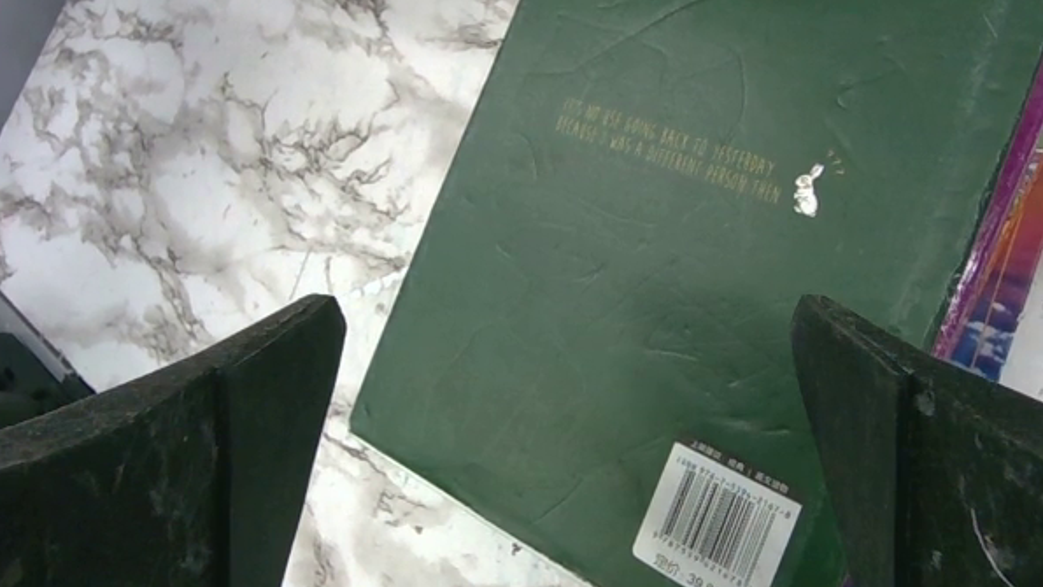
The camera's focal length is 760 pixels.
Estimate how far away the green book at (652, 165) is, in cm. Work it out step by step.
Real size: about 14.8 cm
Edges: (480, 99), (955, 281)
Size in the image = sqrt((955 - 480)^2 + (281 - 99)^2) = 509 px
Distance = focal length * real size / size in the image = 760 * 14.8 / 509 = 22.1 cm
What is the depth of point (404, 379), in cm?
23.6
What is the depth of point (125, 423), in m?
0.083
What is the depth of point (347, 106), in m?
0.441
